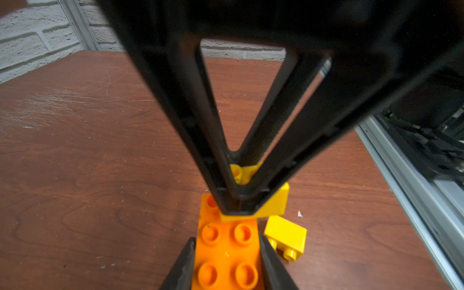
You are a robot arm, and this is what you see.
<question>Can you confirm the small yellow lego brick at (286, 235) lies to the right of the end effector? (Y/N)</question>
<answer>Y</answer>
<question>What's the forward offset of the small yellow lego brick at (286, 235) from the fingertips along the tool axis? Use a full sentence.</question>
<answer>The axial distance from the jaws to the small yellow lego brick at (286, 235) is 2.6 centimetres.</answer>
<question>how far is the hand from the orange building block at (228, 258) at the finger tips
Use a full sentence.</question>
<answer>The distance from the fingertips to the orange building block is 1.1 centimetres.</answer>
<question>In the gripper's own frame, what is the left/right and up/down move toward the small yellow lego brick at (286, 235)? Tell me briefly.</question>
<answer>The gripper should go 4.6 centimetres right and 2.9 centimetres down.</answer>
